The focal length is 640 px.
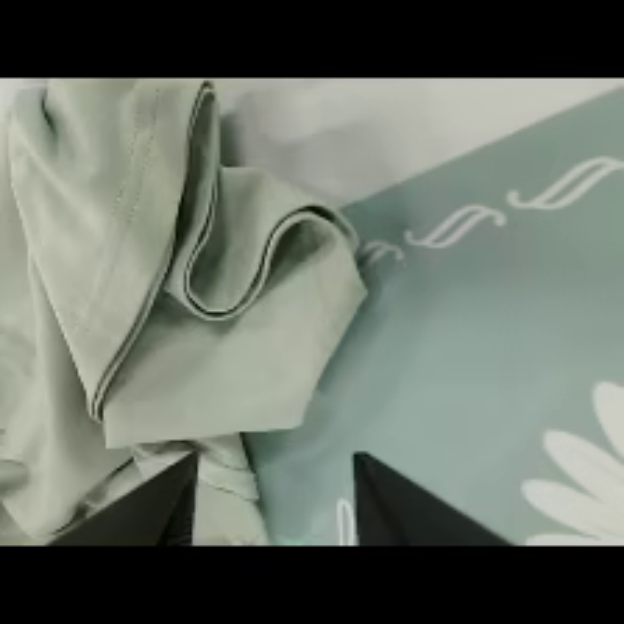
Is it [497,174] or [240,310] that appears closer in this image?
[497,174]

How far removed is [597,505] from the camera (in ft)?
0.681

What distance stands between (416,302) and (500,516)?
0.084 metres

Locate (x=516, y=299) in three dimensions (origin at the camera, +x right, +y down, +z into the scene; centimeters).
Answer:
(7.7, -1.5, 20.0)

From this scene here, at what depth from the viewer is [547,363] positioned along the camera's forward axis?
0.201 meters

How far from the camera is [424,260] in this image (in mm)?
215

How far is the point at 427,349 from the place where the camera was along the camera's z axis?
0.740 ft

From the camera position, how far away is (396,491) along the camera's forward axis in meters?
0.162

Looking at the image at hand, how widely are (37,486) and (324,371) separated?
228 millimetres

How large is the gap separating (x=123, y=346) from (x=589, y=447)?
195mm

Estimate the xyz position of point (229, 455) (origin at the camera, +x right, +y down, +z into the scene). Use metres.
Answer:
(-0.019, 0.051, 0.301)

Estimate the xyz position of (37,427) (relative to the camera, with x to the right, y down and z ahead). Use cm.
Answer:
(-14.2, 4.9, 38.9)

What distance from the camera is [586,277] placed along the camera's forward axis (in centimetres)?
18.6

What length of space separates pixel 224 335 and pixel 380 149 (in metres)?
0.108

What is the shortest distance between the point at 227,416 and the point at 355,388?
62 mm

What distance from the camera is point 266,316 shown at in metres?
0.263

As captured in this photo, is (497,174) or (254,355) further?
(254,355)

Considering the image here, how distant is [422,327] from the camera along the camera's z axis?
22.4 cm

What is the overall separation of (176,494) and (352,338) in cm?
10.8

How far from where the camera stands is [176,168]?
26.1 cm
